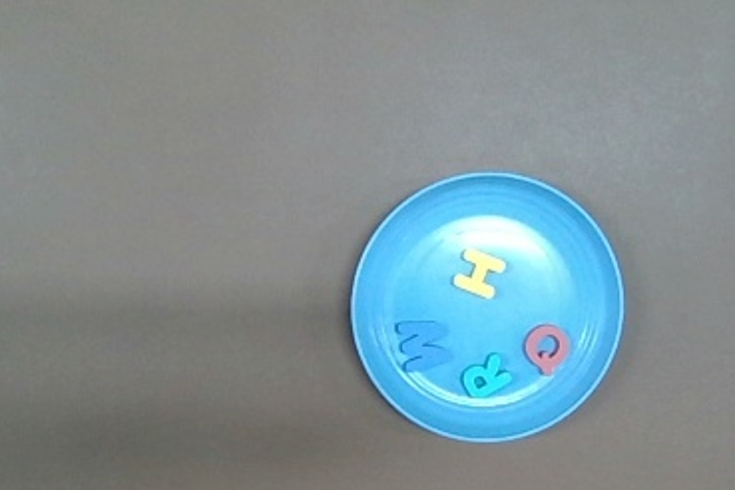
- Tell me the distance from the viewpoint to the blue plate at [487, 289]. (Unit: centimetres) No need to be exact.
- Around 57 centimetres.
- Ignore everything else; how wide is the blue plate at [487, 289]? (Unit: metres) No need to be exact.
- I'd estimate 0.20 metres.
